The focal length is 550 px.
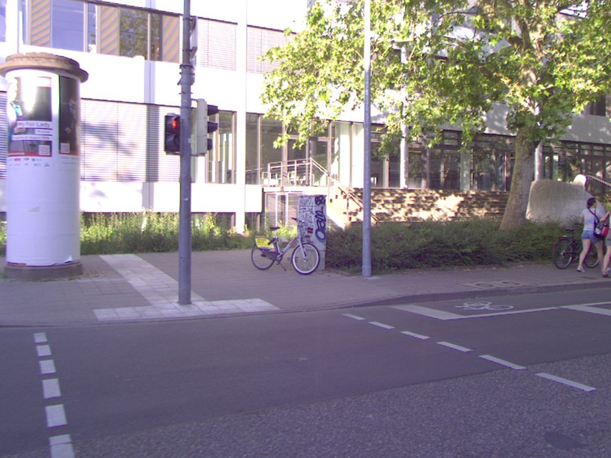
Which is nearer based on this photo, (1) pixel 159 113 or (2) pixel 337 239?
(2) pixel 337 239

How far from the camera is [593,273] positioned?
12804 millimetres

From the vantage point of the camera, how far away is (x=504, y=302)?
9317mm

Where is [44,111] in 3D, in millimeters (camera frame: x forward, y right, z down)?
(9893, -4863, -2102)

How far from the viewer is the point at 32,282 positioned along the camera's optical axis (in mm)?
9695

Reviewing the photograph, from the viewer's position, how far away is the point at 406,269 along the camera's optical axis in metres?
11.9

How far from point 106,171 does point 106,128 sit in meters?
1.64

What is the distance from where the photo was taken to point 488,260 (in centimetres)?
1315

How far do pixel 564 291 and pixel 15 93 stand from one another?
36.5 feet

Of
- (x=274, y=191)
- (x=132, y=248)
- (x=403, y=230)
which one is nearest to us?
(x=403, y=230)

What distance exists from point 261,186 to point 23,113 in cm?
1465

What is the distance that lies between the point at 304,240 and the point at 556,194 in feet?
28.4

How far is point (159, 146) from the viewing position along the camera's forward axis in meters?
22.1

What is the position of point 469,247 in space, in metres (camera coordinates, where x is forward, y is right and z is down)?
(12.63, 3.69, 0.39)

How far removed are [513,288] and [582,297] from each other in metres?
1.16

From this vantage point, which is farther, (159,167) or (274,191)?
(274,191)

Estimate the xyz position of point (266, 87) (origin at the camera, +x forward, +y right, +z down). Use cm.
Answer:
(1396, -102, -351)

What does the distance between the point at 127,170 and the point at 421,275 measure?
14.3 m

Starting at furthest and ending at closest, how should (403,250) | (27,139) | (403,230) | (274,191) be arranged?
(274,191) > (403,230) > (403,250) > (27,139)

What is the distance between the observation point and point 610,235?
12707mm

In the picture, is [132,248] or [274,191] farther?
[274,191]

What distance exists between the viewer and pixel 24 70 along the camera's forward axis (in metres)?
9.85

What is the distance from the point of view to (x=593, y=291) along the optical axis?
10.8 meters
